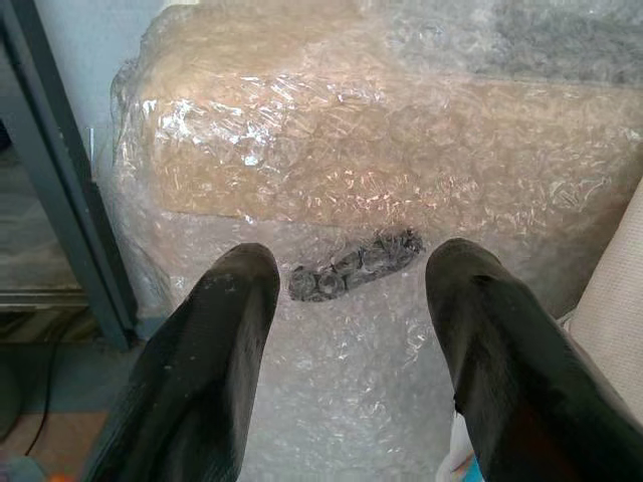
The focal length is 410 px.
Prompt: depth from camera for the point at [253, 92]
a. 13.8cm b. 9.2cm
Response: a.

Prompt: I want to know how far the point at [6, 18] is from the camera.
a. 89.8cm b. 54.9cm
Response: b.

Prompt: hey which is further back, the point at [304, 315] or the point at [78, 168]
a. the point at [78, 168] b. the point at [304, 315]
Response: a.

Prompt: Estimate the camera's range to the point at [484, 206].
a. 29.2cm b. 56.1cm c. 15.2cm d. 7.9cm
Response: c.

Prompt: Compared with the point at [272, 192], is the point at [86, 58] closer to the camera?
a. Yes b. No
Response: b.

